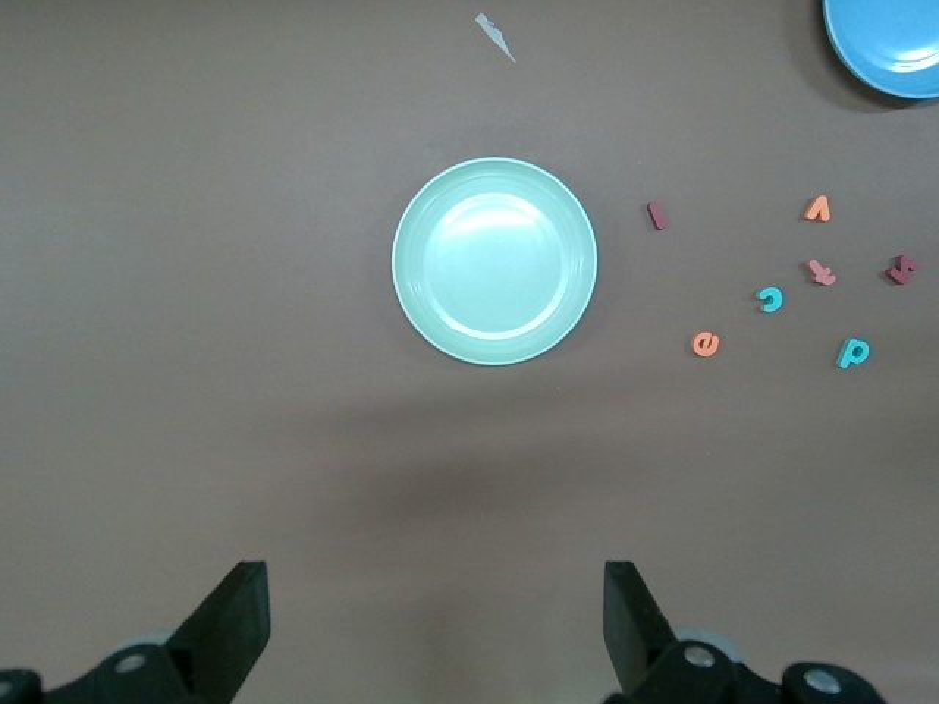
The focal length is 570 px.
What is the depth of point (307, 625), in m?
0.627
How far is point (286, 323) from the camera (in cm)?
57.6
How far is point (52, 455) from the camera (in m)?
0.594
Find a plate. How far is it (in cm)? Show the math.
Location: (493, 253)
Edges: (422, 334), (567, 188)
Apparent size = √((567 − 422)² + (334 − 188)²) = 206 px
True size ≈ 19.6 cm
Distance = focal length × true size ÷ apparent size = 570 × 19.6 ÷ 206 = 54.2 cm
